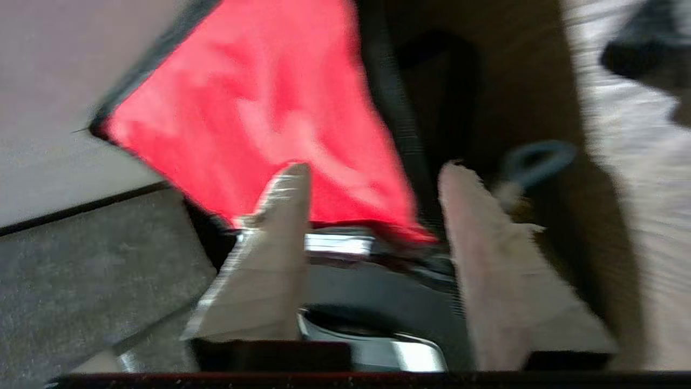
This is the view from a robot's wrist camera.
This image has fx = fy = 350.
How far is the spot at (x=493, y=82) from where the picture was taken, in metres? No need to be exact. Looks like 0.28 m.
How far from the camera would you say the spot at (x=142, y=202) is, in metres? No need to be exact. It's 0.72 m away.
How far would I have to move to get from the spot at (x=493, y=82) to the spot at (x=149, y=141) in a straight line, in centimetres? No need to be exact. Best guess: 32 cm.
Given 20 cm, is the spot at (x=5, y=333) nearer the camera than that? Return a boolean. False
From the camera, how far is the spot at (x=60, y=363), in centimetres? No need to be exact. Around 58 cm.
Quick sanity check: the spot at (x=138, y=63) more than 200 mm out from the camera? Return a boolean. True
